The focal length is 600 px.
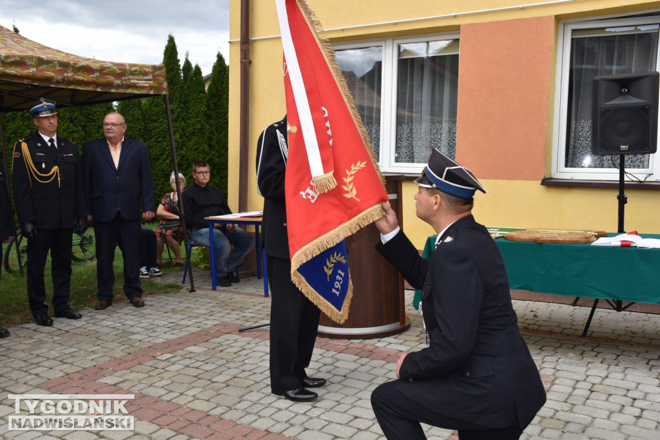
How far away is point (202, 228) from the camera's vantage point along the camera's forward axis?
8141 mm

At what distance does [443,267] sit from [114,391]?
9.81 feet

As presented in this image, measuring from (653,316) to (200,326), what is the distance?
184 inches

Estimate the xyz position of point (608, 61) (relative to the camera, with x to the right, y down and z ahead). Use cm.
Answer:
(323, -184, 699)

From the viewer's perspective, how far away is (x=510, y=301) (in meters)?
2.33

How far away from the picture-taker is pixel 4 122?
1184 centimetres

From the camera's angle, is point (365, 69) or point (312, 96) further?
point (365, 69)

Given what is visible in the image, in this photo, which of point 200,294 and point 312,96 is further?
point 200,294

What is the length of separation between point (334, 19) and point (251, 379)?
18.3 ft

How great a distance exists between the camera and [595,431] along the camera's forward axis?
358 centimetres

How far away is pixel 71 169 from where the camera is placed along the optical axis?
248 inches

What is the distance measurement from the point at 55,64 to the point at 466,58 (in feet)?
15.2

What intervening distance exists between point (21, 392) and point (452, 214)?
11.3 ft

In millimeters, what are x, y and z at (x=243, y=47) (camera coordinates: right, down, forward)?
(-1277, -2534, 8883)

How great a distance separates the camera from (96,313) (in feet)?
21.3

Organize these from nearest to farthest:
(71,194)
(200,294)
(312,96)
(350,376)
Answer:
1. (312,96)
2. (350,376)
3. (71,194)
4. (200,294)

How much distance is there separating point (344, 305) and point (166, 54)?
1157cm

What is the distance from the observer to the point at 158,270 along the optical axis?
29.0 feet

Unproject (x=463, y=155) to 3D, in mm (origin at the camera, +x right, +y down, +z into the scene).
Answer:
(1657, -802, 7508)

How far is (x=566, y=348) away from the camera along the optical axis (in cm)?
521

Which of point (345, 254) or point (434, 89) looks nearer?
point (345, 254)

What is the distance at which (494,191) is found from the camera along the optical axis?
7.28 metres

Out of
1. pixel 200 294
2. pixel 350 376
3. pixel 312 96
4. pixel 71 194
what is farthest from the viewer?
pixel 200 294
